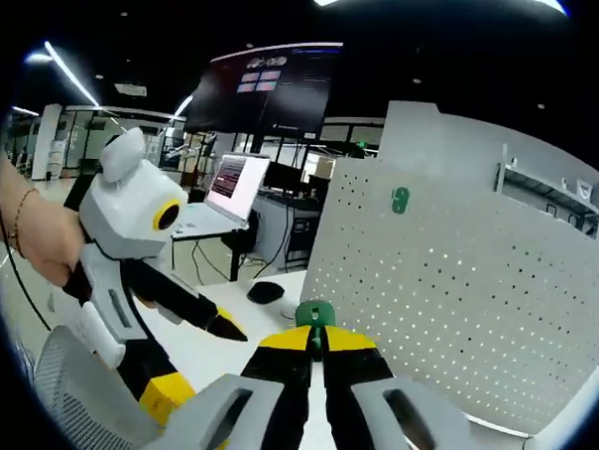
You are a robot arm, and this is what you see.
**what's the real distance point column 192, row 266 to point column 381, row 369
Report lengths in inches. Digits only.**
89

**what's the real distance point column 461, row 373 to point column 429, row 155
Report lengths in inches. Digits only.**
111

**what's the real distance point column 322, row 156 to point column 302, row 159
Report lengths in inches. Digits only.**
20

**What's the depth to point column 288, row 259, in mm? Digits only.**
2443

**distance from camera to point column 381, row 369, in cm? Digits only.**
6

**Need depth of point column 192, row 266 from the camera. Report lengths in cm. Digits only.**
197

